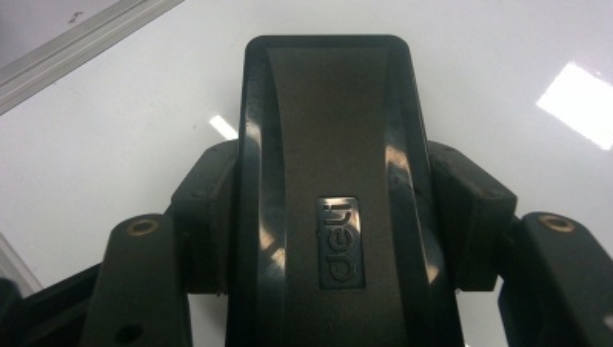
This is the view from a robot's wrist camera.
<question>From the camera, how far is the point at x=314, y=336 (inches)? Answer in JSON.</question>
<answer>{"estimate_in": 2.8}</answer>
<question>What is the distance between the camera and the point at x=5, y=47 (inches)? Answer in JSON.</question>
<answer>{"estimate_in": 5.4}</answer>
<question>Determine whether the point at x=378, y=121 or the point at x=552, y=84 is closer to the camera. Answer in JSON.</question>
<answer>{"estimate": "point at x=378, y=121"}</answer>
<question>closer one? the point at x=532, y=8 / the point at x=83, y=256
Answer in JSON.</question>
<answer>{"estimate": "point at x=83, y=256"}</answer>
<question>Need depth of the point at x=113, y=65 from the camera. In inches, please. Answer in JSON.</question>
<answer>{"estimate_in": 5.3}</answer>
